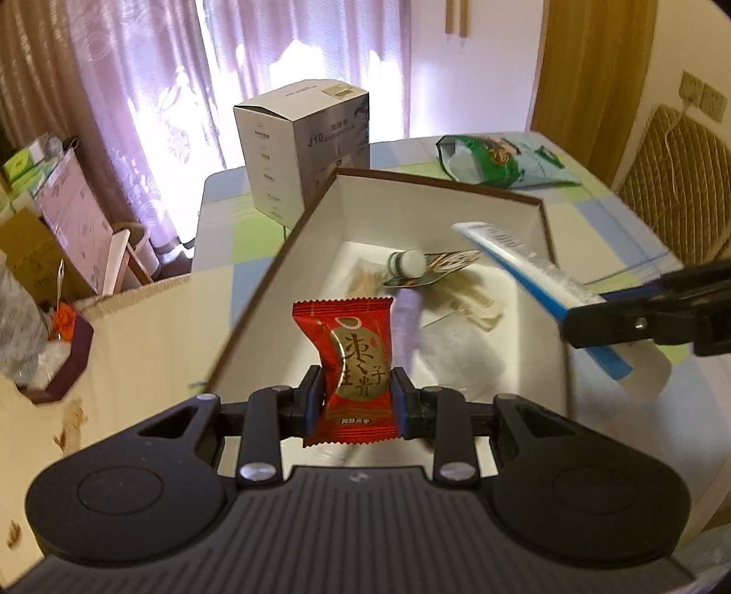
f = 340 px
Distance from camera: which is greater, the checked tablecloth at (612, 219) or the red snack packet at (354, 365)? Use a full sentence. Of the two, the checked tablecloth at (612, 219) and the red snack packet at (354, 365), the farther is the checked tablecloth.
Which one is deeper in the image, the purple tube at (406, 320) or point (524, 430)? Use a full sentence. Of the pair point (524, 430) and the purple tube at (406, 320), the one farther out is the purple tube at (406, 320).
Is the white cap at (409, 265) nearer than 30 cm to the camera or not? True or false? False.
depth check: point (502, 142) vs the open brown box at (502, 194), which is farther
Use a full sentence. Out of point (502, 142) and the open brown box at (502, 194), the one further from the camera is point (502, 142).
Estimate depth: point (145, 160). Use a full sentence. The camera is separated from point (145, 160) by 122.5 cm.
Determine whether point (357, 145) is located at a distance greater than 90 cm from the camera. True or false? False.
